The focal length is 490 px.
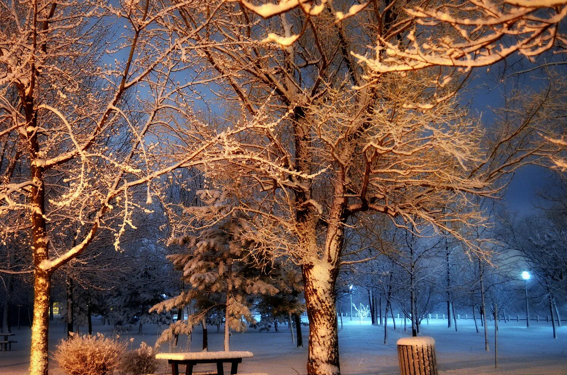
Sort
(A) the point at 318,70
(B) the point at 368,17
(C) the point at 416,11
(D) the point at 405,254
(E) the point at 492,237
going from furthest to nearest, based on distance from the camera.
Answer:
(E) the point at 492,237, (D) the point at 405,254, (A) the point at 318,70, (B) the point at 368,17, (C) the point at 416,11

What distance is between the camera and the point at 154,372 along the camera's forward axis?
1282 cm

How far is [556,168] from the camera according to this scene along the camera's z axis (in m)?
7.18

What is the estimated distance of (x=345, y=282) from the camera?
3262cm

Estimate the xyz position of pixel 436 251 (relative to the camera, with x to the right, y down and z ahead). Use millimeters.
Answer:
(8598, 3615, 28549)

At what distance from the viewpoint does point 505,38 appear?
20.0 ft

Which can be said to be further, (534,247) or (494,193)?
(534,247)

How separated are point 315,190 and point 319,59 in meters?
3.57

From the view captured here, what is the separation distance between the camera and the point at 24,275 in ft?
83.8

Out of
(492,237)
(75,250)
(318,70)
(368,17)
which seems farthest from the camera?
(492,237)

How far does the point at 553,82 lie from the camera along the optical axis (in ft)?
37.0

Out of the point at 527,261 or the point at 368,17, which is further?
the point at 527,261

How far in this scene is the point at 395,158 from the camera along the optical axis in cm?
1062

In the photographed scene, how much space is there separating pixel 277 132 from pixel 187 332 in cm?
937

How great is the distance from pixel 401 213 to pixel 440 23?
440 centimetres

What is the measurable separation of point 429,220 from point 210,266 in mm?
10019

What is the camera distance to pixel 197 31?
9.06 m

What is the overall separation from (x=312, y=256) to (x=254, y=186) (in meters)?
2.71

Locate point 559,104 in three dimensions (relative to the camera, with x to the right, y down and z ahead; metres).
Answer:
(6.05, -1.84, 11.18)

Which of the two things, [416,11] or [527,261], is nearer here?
[416,11]

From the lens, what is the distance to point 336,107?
32.9 feet

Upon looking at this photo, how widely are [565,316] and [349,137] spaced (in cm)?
7431

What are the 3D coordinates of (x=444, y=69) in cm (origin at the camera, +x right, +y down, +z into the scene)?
(336, -248, 1044)
